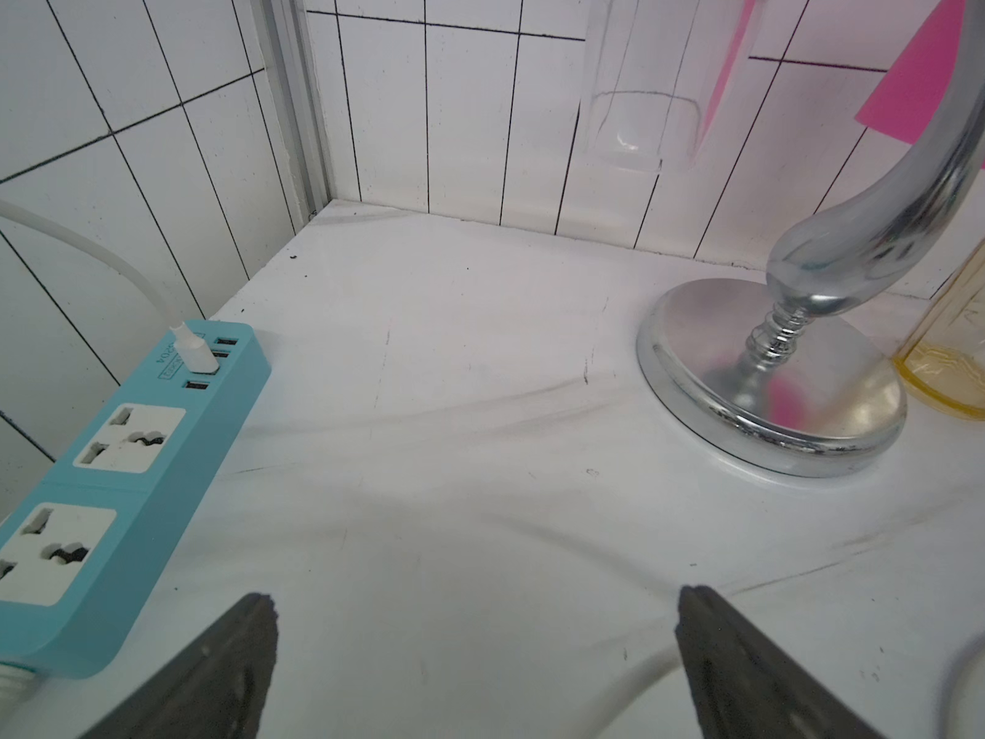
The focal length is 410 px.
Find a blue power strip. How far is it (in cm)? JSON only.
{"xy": [41, 606], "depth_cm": 14.1}
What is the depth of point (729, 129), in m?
0.331
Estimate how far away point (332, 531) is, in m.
0.193
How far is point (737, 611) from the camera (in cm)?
8.2
